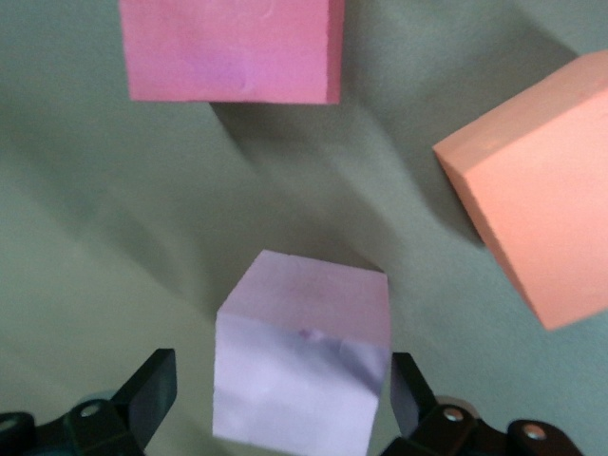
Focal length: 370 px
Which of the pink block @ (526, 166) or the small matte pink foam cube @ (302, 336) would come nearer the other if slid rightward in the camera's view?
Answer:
the small matte pink foam cube
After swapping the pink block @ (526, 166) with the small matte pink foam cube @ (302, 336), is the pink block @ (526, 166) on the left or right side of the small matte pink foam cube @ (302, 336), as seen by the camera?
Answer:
left
